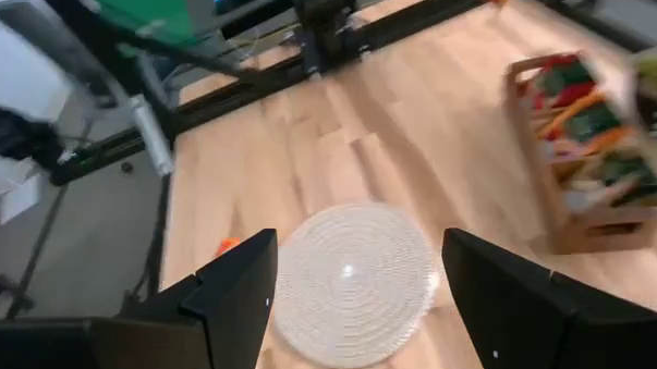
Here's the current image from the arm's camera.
<question>Quick one: the spot at pixel (646, 250) or the spot at pixel (578, 100), which is farther out from the camera?</question>
<answer>the spot at pixel (578, 100)</answer>
<question>Depth estimate for the spot at pixel (232, 138), please.</question>
<answer>65.1 cm</answer>
<question>Quick one: the spot at pixel (624, 243) nearer the lens than the spot at pixel (512, 196)? Yes or no?</question>
<answer>yes</answer>
<question>I want the one farther from the camera, the spot at pixel (258, 99) or the spot at pixel (94, 94).</question>
<answer>the spot at pixel (94, 94)</answer>
<question>I'd like to know the distance between the spot at pixel (624, 243) and the spot at pixel (646, 250).</question>
<answer>2.2 cm</answer>
